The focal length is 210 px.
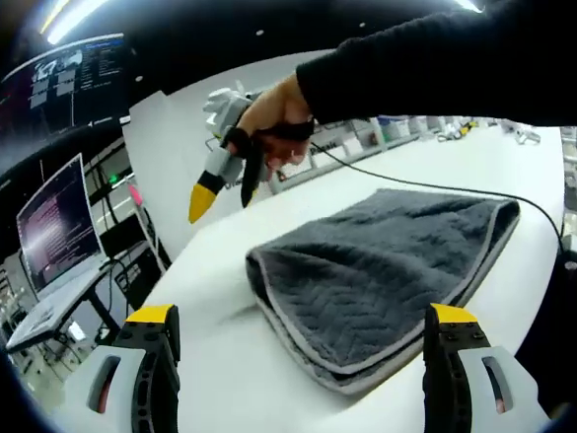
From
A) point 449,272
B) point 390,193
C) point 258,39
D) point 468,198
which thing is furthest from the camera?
point 258,39

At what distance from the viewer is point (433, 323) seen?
75 millimetres

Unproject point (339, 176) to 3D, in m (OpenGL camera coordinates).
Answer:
(0.253, 0.201, -1.002)

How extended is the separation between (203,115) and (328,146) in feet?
6.200

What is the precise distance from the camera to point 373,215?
1.125 feet

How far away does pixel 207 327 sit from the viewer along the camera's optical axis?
23.2 centimetres

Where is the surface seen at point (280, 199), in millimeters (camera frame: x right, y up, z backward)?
(-37, 78, -979)

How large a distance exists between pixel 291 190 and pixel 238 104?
86.5cm

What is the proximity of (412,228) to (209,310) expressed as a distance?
0.315 metres

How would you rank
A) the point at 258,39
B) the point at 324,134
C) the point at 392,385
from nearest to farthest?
the point at 392,385, the point at 258,39, the point at 324,134

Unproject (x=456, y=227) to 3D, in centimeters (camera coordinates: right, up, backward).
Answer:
(20.9, -1.4, -20.0)

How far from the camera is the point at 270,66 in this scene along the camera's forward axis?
261.0cm

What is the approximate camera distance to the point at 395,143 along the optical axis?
2654 mm

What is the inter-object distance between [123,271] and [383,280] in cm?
227.2

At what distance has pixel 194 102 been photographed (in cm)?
241.2

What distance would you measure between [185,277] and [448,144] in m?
1.219

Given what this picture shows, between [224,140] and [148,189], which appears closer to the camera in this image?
[224,140]

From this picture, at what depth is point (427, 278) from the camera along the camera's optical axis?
148 mm

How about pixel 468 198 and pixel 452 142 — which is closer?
pixel 468 198

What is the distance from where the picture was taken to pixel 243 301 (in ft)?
0.892

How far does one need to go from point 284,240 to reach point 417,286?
26.4 cm

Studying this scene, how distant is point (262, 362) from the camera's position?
0.513ft

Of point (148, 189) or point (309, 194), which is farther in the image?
point (148, 189)
